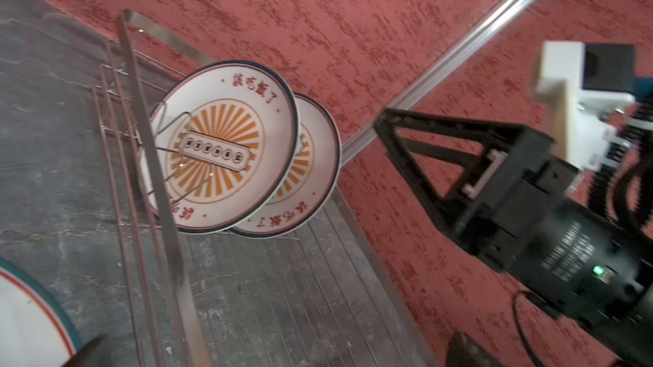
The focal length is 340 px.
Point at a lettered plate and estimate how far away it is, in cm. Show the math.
Position in the image: (307, 186)
Endpoints: (269, 237), (328, 113)
Apparent size = sqrt((328 - 269)**2 + (237 - 113)**2) = 137 px
Real size ~ 15.4 cm
Distance from the camera = focal length * real size / apparent size = 340 * 15.4 / 137 = 38.2 cm
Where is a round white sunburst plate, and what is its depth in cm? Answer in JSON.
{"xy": [227, 118], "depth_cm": 35.9}
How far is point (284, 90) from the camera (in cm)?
33.7
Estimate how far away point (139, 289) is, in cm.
29.4
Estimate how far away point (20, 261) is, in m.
0.240
